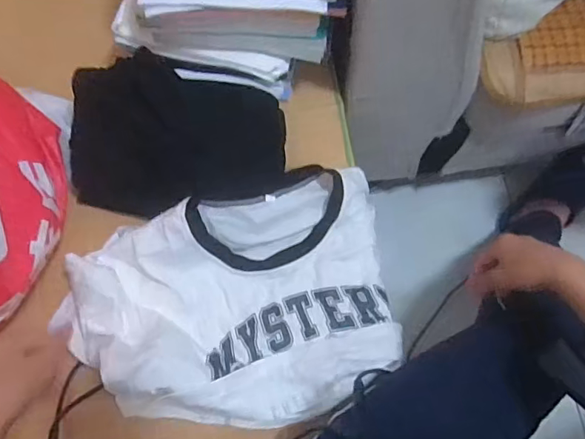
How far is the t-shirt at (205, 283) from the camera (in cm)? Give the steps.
Opposite edges: (49, 326), (400, 326)
Real size ≈ 39.9 cm
Size in the image = 400 - 49 = 351 px
Focal length ≈ 520 px
Depth = focal length * real size / size in the image = 520 * 39.9 / 351 = 59.1 cm
